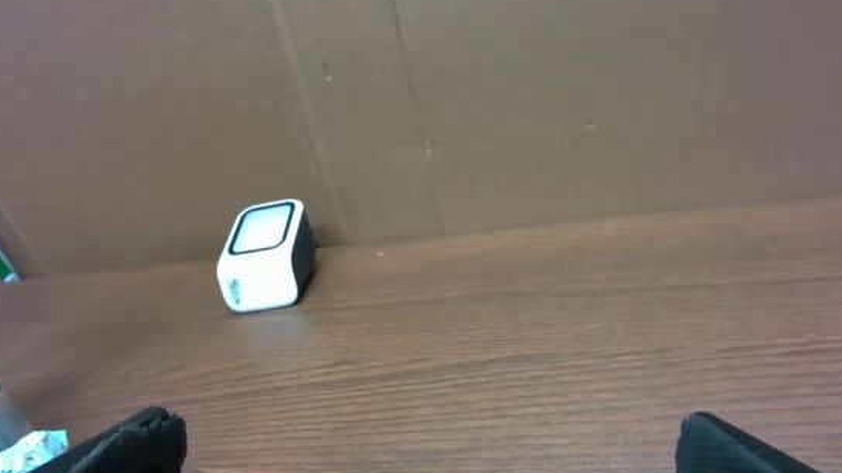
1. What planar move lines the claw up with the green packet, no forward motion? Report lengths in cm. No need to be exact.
Left by 30 cm, down by 22 cm
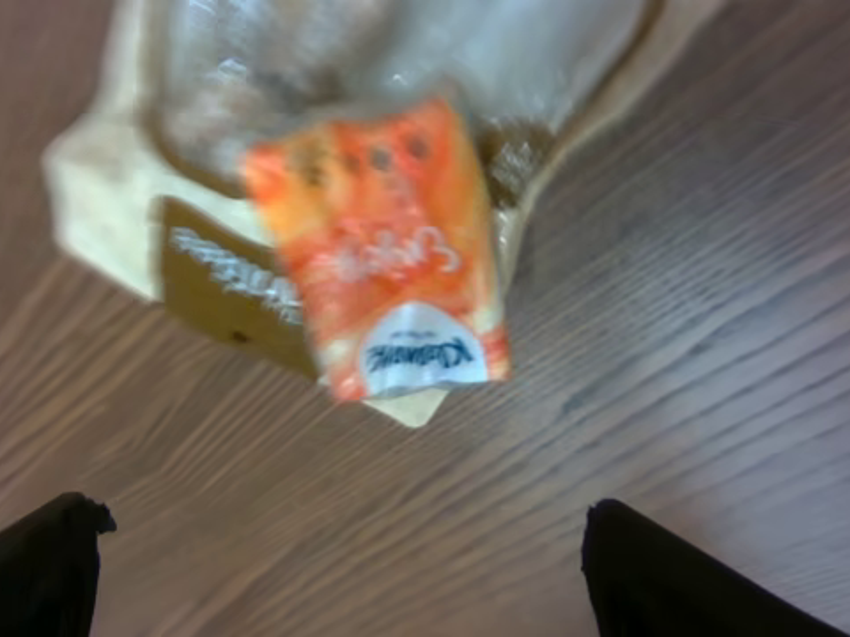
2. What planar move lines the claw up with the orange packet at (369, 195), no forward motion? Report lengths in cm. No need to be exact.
Right by 0 cm, up by 4 cm
